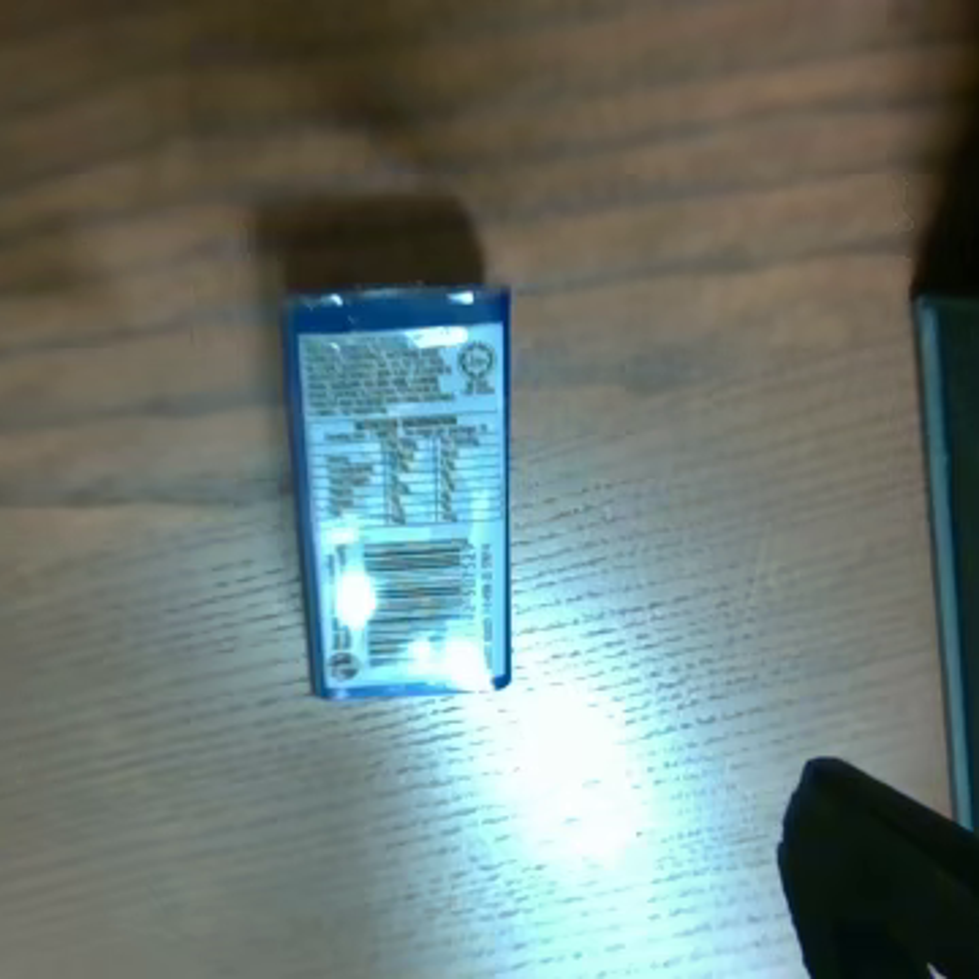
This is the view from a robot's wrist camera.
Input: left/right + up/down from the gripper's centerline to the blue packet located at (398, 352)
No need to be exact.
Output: 0 in right, then 1 in up
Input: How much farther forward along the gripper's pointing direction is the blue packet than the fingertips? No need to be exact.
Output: 3 in
